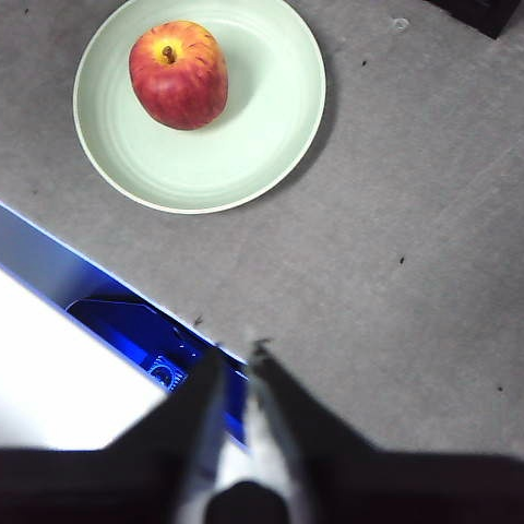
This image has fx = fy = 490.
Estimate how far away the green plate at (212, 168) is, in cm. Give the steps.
Physical span: about 19.5 cm
Edge pixels: (74, 106), (322, 106)
Apparent span = 322 - 74 = 248 px
Distance from the camera = focal length * physical span / apparent span = 490 * 19.5 / 248 = 38.5 cm
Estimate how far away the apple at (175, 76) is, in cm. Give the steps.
Physical span: about 6.7 cm
Edge pixels: (134, 87), (225, 64)
Apparent span = sqrt((225 - 134)^2 + (87 - 64)^2) = 94 px
Distance from the camera = focal length * physical span / apparent span = 490 * 6.7 / 94 = 34.9 cm
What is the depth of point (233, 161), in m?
0.394
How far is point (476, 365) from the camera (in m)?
0.355
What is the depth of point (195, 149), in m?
0.398
